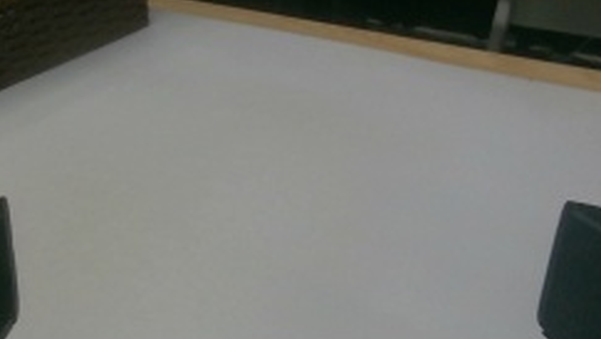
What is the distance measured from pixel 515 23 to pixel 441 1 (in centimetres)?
39.0

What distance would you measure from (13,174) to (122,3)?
24.9 cm

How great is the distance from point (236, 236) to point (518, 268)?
0.14 metres

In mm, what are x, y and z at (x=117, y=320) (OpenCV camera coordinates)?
(-81, 67, 228)

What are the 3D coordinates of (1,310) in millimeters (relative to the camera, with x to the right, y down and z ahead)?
(-45, 21, 75)

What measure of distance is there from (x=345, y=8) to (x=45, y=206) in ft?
5.50

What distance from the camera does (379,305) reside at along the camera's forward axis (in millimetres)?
245

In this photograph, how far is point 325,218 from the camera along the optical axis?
295 millimetres

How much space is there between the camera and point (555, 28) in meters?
1.70

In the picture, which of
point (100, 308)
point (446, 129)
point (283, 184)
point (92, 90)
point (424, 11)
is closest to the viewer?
point (100, 308)

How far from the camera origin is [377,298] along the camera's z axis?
0.25 metres

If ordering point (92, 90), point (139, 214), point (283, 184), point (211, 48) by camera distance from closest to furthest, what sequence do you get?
point (139, 214)
point (283, 184)
point (92, 90)
point (211, 48)

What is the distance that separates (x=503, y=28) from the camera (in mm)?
1694

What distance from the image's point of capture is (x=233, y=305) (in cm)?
24.0

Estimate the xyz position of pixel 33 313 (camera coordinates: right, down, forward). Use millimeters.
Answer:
(-121, 65, 228)

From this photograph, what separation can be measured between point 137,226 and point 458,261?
16.5cm

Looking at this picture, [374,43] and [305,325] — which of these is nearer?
[305,325]

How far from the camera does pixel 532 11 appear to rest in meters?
1.70

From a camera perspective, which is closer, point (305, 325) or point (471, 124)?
point (305, 325)

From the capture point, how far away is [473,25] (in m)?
2.06

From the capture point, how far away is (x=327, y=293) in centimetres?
25.0

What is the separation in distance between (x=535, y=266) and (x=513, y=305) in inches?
1.25

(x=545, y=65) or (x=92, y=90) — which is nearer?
(x=92, y=90)
